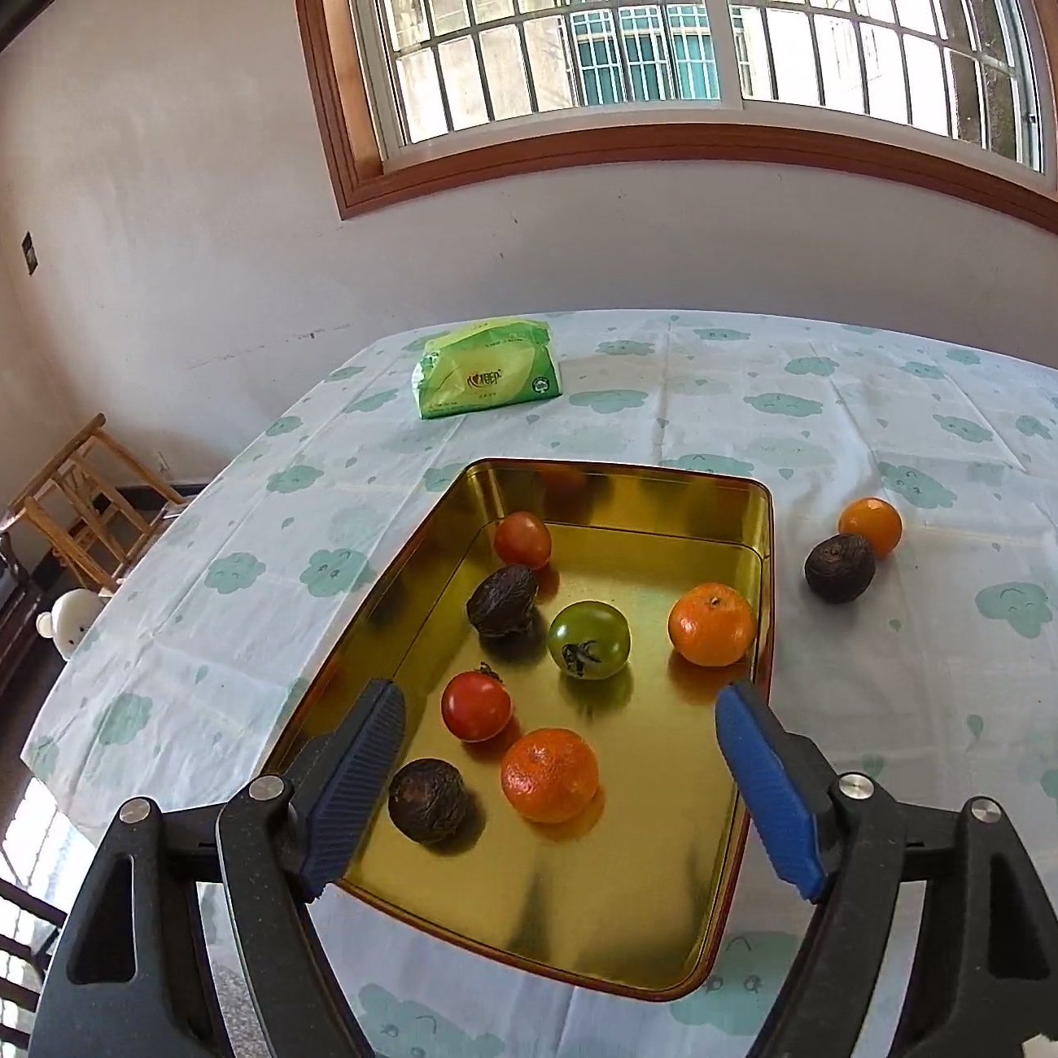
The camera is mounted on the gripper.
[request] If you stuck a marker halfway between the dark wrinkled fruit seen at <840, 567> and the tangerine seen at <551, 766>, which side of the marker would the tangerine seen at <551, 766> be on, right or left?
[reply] left
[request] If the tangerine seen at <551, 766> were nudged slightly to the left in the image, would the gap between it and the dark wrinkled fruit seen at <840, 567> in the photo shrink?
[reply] no
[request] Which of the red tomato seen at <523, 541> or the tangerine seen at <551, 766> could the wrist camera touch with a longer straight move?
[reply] the red tomato
